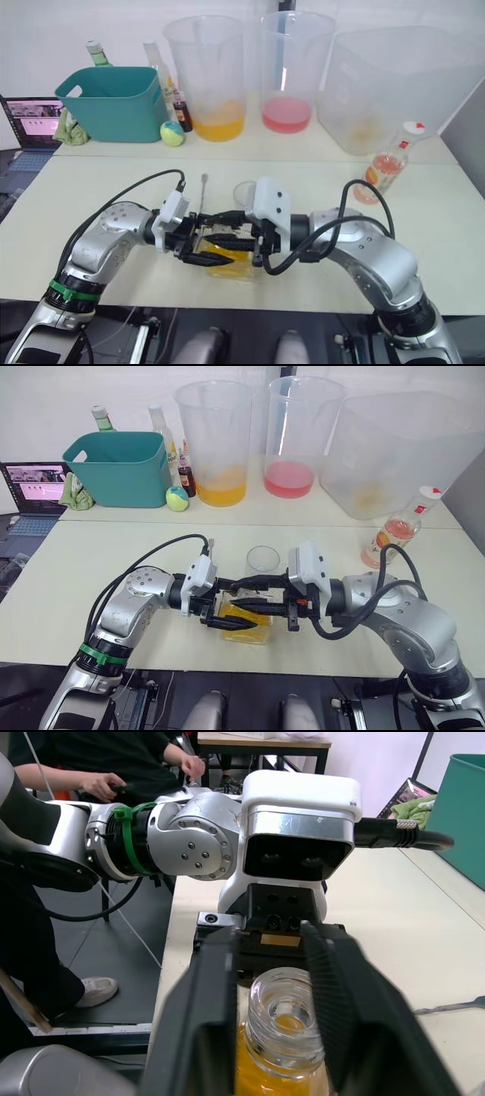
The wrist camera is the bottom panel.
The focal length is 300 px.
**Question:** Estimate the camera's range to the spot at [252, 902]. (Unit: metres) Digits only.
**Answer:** 0.137

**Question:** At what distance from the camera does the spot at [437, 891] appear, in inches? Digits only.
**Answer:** 17.3

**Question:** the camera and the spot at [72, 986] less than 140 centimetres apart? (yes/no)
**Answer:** Yes

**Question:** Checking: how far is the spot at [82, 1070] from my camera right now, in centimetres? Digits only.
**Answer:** 34.1

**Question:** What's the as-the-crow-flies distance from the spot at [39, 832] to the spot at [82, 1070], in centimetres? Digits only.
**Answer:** 27.2

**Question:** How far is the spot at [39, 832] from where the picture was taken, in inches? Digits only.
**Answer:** 9.2

